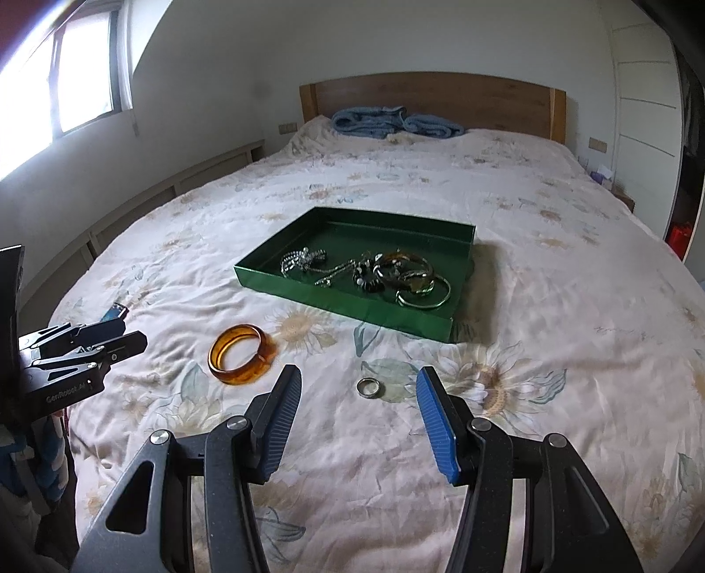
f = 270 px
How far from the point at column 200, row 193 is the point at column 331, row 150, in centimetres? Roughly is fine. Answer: 75 cm
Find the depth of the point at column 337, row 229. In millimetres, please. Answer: 480 mm
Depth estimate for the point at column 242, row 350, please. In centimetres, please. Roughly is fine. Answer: 28 cm
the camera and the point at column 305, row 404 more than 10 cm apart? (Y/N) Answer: Y
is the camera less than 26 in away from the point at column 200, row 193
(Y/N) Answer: N
